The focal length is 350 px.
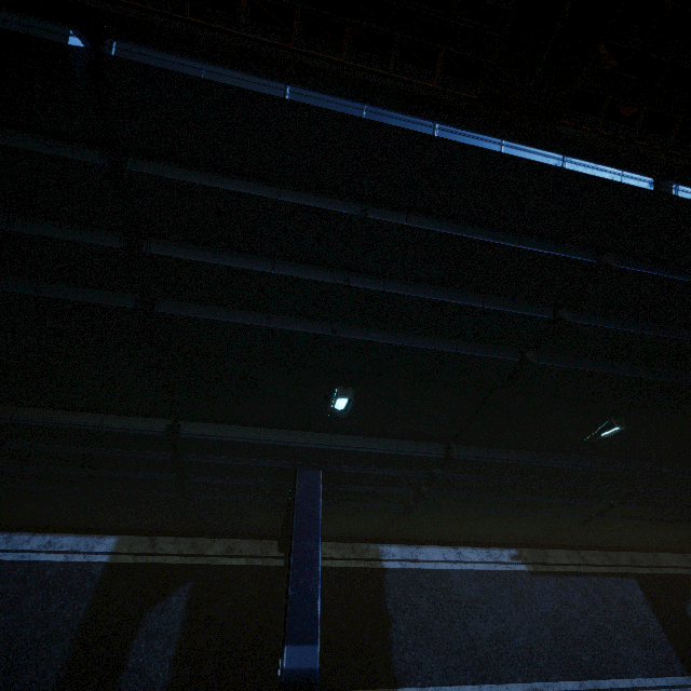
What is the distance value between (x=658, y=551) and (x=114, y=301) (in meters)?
20.1

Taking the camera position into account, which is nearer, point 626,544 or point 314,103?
point 314,103

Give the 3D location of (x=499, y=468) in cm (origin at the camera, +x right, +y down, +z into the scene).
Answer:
(371, 296, 834)

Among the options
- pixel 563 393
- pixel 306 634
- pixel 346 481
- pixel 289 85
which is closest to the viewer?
pixel 289 85

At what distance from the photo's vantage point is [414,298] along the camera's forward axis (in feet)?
15.9

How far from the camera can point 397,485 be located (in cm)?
875

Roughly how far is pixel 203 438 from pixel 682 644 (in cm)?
1689

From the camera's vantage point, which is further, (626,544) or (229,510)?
(626,544)

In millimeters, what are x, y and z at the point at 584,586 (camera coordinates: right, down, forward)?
(8447, 8523, 12203)

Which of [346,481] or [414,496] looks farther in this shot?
[414,496]

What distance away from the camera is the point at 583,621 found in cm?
1139

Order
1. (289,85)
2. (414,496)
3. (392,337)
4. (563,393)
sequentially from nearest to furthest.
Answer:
(289,85), (392,337), (563,393), (414,496)

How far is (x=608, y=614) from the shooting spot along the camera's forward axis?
11.7m

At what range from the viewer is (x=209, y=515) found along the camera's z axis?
10078 millimetres

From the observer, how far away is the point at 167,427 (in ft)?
22.8

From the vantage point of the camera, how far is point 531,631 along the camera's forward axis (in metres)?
10.9

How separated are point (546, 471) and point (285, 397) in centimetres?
677

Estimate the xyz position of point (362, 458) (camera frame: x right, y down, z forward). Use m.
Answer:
(0.38, 2.54, 7.78)

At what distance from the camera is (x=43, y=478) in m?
7.86

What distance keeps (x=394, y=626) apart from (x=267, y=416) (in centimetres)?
821

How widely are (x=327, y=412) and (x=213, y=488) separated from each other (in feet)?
12.9

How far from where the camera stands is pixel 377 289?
186 inches

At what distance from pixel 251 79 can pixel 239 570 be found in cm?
1195
